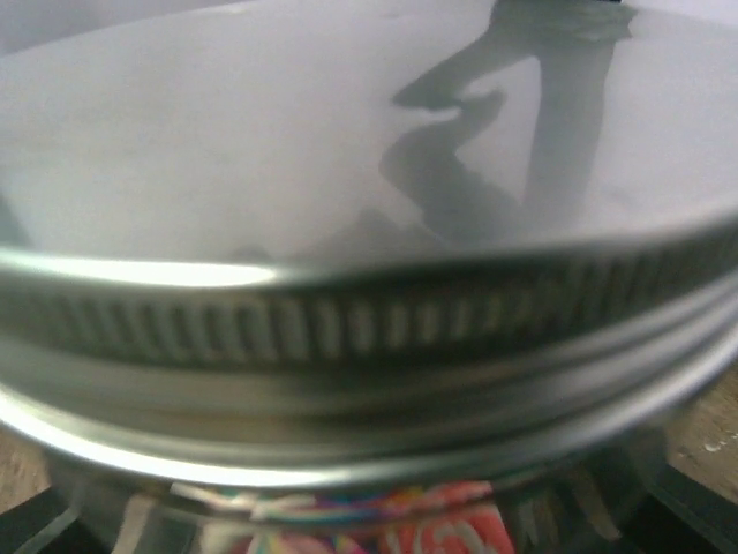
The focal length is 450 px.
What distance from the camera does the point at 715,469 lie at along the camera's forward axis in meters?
0.113

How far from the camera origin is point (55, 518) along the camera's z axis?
55mm

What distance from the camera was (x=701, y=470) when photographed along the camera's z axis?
11.3 cm

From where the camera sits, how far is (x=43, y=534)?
0.052 metres

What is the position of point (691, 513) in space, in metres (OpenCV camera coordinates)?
(0.040, 0.029, 0.055)

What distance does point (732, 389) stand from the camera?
0.132 meters

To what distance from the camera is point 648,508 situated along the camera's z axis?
57mm

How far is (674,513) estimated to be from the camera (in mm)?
55

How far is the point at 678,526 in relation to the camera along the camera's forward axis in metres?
0.053

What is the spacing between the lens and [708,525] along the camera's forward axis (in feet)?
0.172
